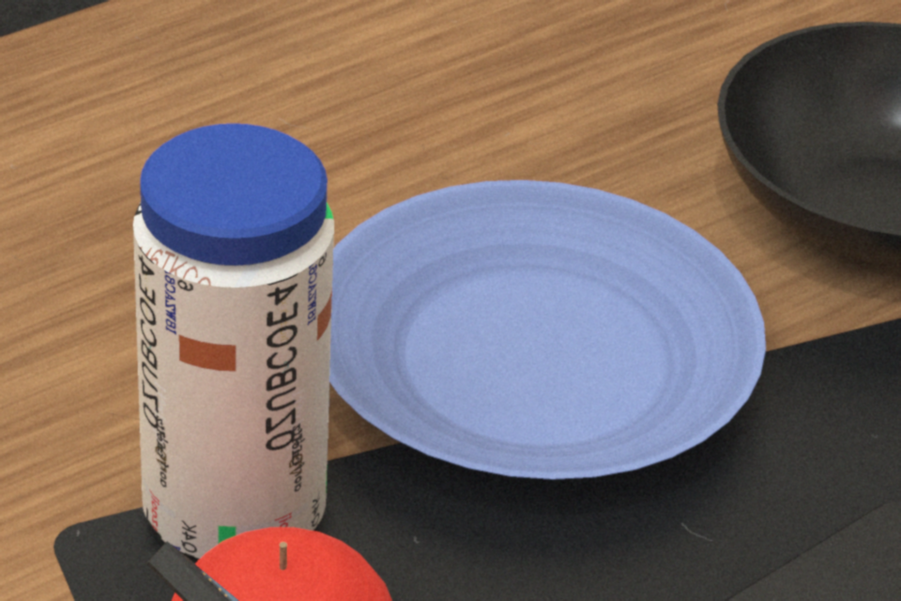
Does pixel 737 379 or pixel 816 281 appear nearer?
pixel 737 379

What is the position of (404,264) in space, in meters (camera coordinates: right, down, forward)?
(-0.018, -0.014, 1.042)

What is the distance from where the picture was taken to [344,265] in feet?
3.367

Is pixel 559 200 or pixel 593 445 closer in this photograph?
pixel 593 445

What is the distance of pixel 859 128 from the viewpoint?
44.75 inches

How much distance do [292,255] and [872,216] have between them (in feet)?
1.109

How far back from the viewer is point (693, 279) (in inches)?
40.85

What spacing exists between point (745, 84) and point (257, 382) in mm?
329

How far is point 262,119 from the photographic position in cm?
113.3

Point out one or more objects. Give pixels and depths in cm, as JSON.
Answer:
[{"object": "jar", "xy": [233, 334], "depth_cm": 85.2}]

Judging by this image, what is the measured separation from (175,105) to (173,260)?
11.97 inches

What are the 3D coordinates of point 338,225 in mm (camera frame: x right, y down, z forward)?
(-46, -31, 1079)

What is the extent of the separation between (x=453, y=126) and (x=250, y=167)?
29.1 cm

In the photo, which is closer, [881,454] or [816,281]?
[881,454]

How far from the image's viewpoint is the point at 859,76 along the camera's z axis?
1140 millimetres

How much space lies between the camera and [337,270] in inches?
40.26

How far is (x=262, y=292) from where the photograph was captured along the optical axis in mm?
843

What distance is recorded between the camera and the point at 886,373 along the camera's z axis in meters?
1.025
